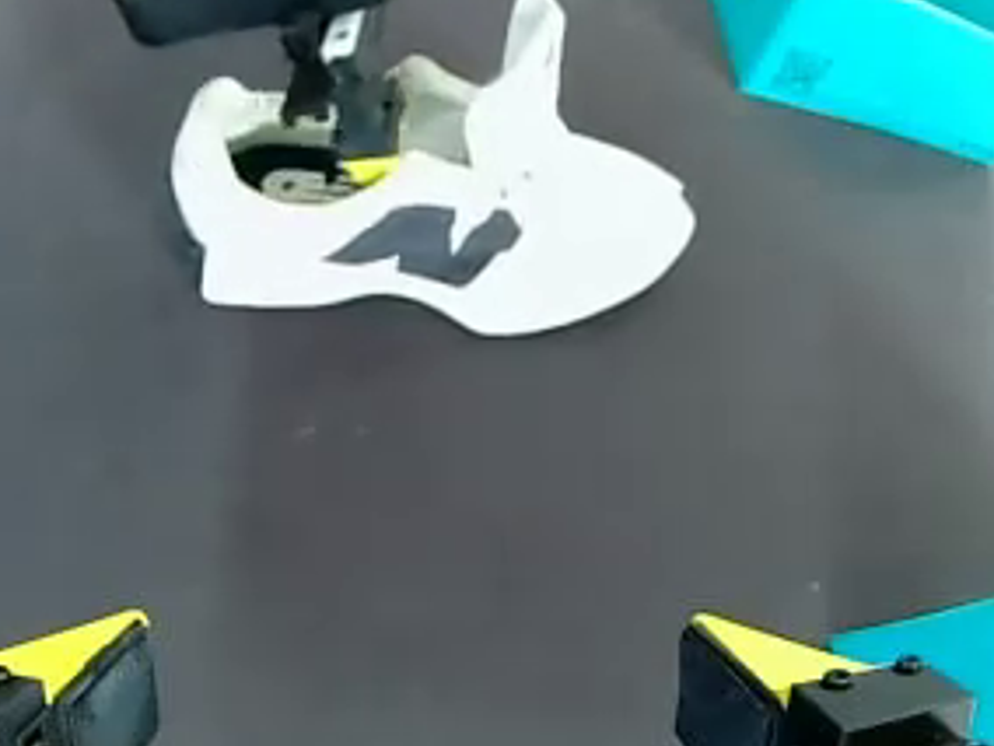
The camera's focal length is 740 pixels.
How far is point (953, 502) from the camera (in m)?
0.396
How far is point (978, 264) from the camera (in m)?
0.483
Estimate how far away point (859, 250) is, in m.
0.471
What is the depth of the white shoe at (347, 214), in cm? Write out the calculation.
Physical size ≈ 21.8 cm
Edges: (206, 255), (596, 143)
Apparent size = √((596 - 206)² + (255 - 143)²) = 406 px
Distance from the camera = focal length × physical size / apparent size = 740 × 21.8 / 406 = 39.7 cm
